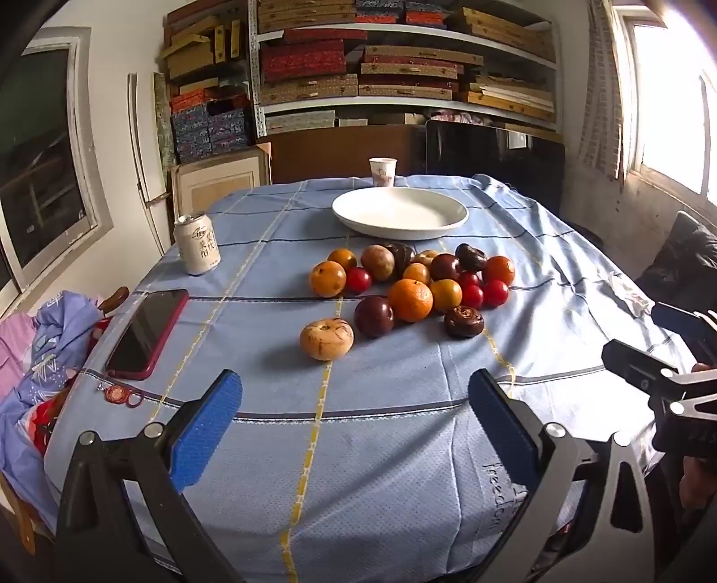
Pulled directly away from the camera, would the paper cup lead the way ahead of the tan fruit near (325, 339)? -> Yes
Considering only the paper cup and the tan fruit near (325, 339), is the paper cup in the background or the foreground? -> The background
